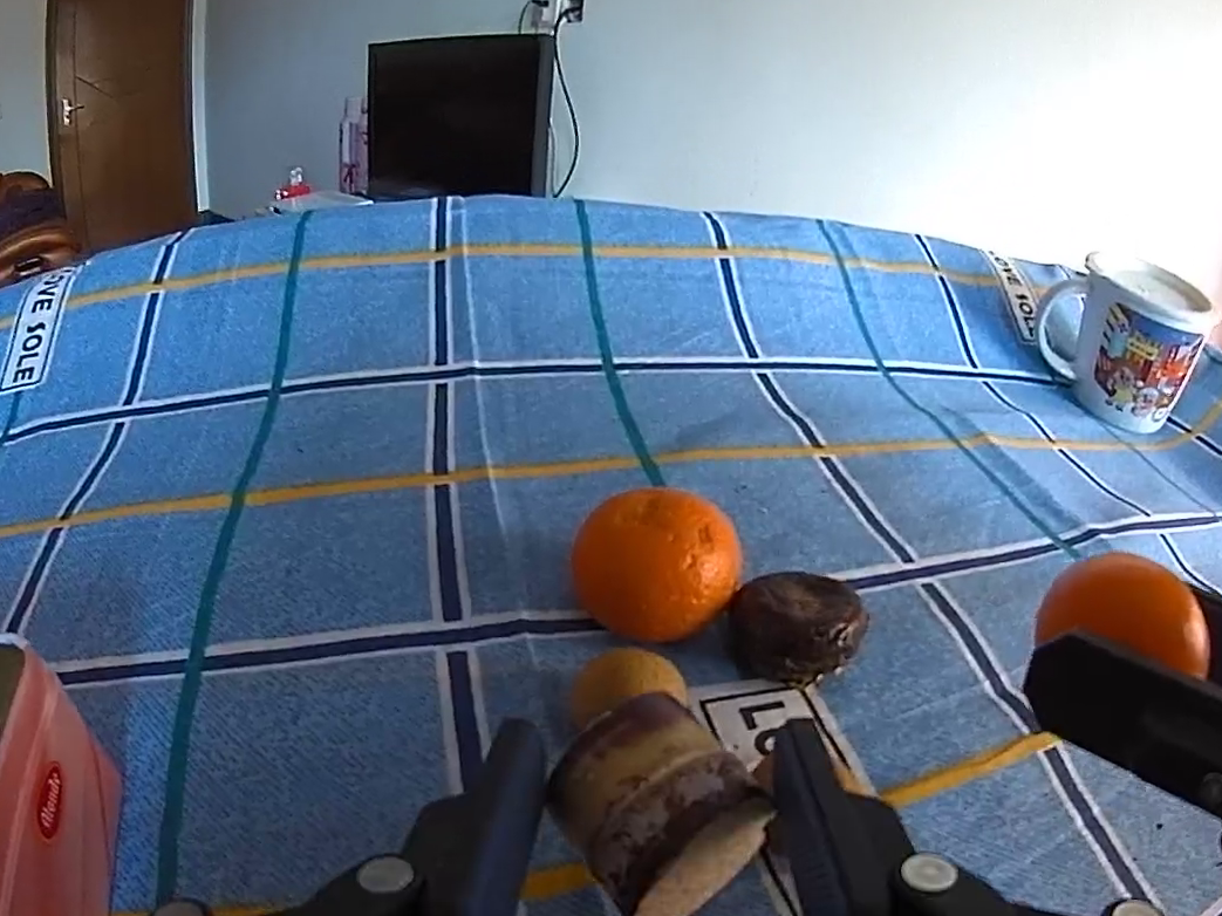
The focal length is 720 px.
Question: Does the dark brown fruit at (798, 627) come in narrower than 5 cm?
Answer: yes

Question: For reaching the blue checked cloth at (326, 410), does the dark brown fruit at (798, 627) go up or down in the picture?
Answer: up

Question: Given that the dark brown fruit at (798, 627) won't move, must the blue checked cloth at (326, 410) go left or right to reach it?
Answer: right

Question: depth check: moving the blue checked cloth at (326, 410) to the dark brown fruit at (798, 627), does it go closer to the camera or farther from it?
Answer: closer

